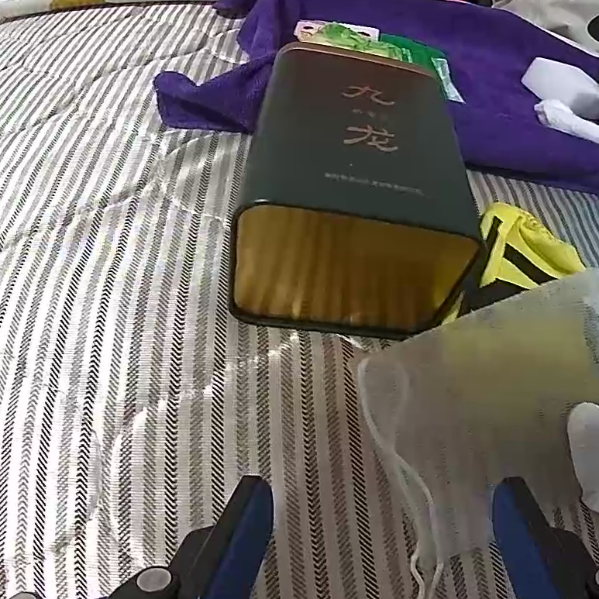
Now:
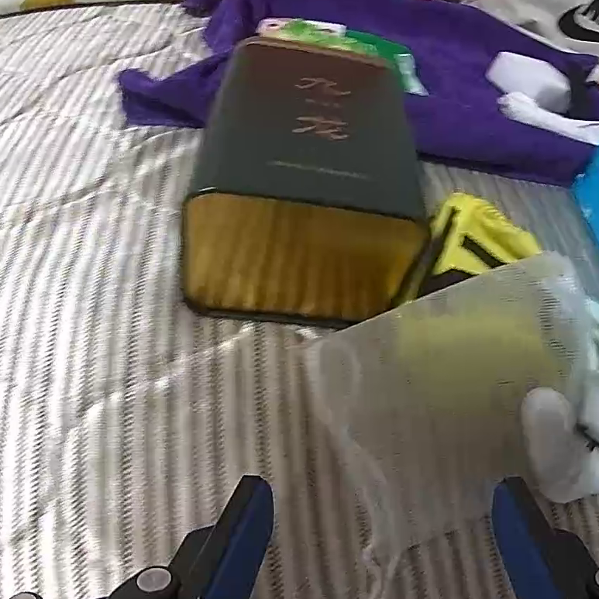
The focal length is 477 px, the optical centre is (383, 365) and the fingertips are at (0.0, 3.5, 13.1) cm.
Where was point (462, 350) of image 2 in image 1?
[508, 366]
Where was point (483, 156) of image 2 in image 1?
[521, 164]
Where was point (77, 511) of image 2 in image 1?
[122, 518]
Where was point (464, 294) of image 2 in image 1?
[511, 310]
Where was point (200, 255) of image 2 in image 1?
[247, 263]
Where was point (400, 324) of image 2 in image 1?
[448, 338]
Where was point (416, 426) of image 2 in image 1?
[462, 440]
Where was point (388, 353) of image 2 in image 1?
[436, 368]
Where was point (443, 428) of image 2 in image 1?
[488, 441]
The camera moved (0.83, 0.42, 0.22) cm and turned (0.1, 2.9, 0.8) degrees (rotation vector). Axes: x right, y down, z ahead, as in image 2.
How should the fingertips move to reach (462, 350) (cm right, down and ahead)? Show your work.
In image 1: (508, 366)
Lens distortion: too large to triangulate
Estimated depth ≈ 16.4 cm
Right of the camera = (x − centre x) × depth ÷ focal length = (462 − 383) × 16.4 ÷ 477 = 2.7 cm
Down from the camera = (y − centre y) × depth ÷ focal length = (350 − 365) × 16.4 ÷ 477 = -0.5 cm
From the fingertips = (right, down, depth) − fingertips = (2.7, -0.5, 16.4) − (0.0, 3.5, 13.1) = (2.7, -4.0, 3.3) cm
Between the fingers? no
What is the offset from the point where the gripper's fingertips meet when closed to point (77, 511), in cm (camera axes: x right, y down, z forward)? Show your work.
In image 1: (122, 518)
Lens distortion: too large to triangulate
Estimated depth ≈ 12.4 cm
Right of the camera ≈ -9.7 cm
Down from the camera ≈ 4.6 cm
From the fingertips = (right, down, depth) − fingertips = (-9.7, 4.6, 12.4) − (0.0, 3.5, 13.1) = (-9.7, 1.1, -0.7) cm
Between the fingers? no
